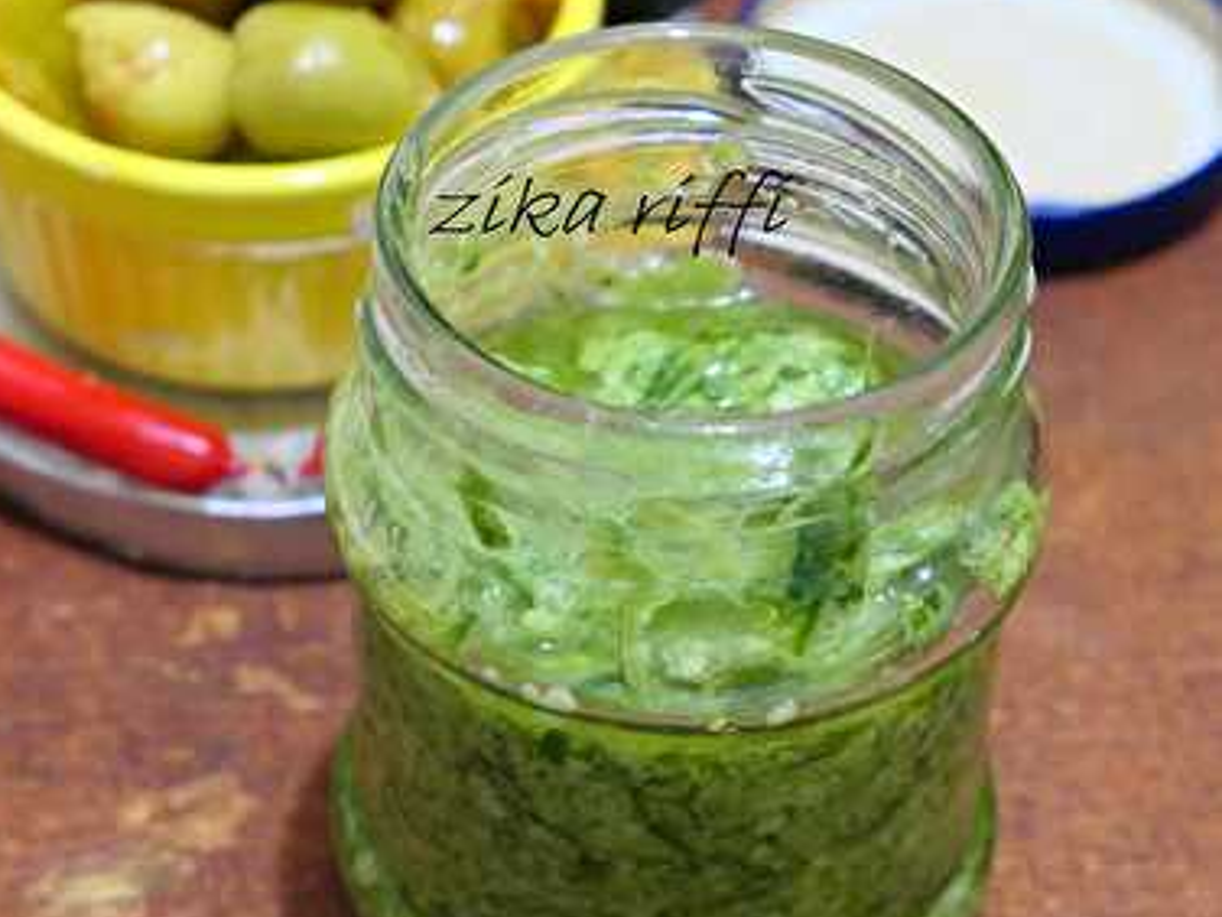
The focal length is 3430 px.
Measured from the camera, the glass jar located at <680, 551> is 30.6 centimeters away.
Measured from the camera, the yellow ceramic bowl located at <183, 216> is 38.5 centimeters away.
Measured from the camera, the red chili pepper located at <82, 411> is 39.9 centimeters away.
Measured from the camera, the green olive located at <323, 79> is 38.1 centimeters away.
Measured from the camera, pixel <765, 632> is 31.0 centimeters away.
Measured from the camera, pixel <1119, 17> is 46.1 centimeters away.
